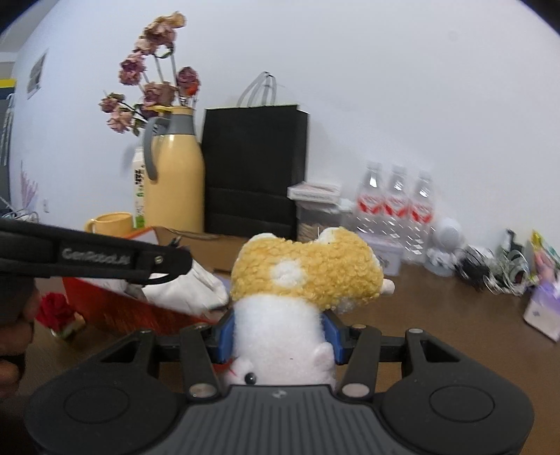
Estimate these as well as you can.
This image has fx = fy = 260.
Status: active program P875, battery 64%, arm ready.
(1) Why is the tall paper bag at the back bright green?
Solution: The tall bag at the back is black, not green.
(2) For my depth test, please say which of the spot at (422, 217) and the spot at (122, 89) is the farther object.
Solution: the spot at (122, 89)
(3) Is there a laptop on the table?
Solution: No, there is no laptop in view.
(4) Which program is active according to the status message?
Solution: P875
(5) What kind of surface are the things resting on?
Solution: A dark brown tabletop
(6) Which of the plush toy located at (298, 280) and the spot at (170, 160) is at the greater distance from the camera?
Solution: the spot at (170, 160)
